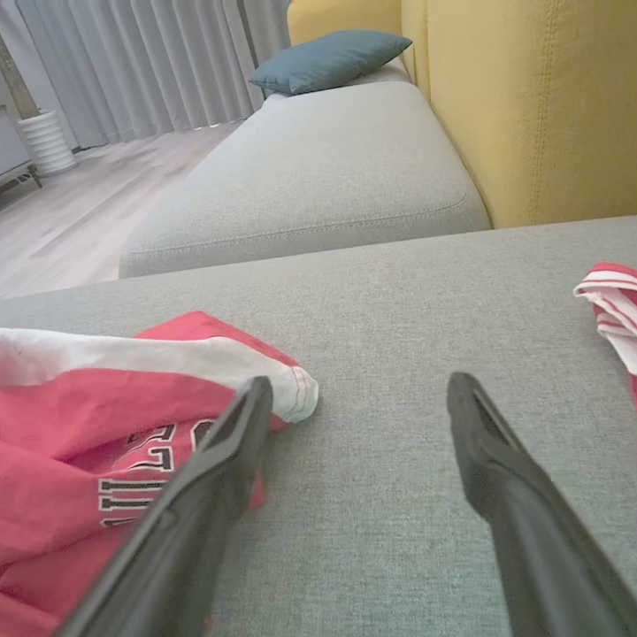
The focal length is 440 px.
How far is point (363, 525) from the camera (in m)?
0.190
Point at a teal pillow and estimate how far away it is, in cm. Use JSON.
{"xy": [335, 58], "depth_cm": 145.6}
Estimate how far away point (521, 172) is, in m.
0.516
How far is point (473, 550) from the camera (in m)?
0.176
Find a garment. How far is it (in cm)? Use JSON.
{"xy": [48, 443], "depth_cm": 16.1}
